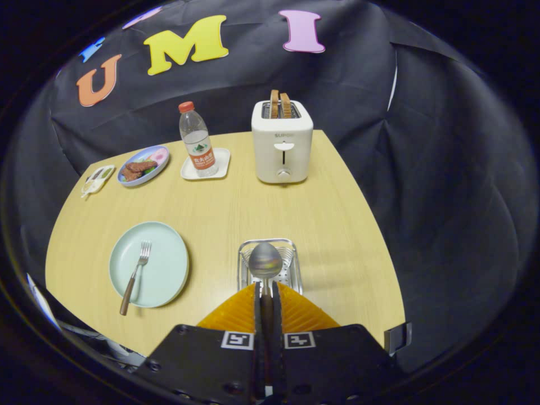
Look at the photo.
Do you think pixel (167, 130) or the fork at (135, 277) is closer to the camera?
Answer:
It looks like the fork at (135, 277) is nearer.
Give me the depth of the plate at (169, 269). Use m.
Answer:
About 0.280 meters from the camera.
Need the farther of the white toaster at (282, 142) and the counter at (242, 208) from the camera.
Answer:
I'd go with the counter.
